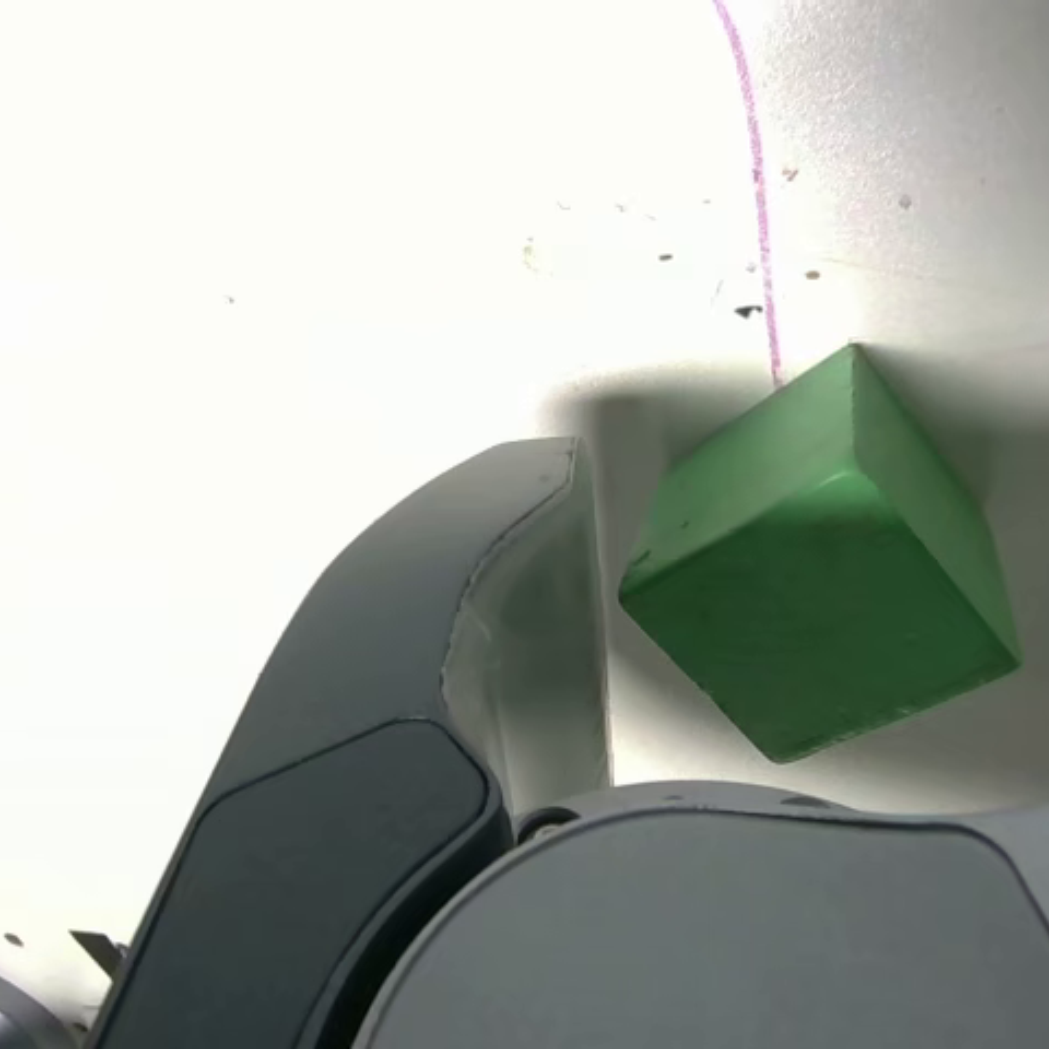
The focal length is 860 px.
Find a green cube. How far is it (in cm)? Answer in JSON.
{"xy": [814, 573], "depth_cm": 11.3}
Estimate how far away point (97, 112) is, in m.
0.147
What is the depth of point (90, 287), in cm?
16.7
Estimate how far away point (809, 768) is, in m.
0.185
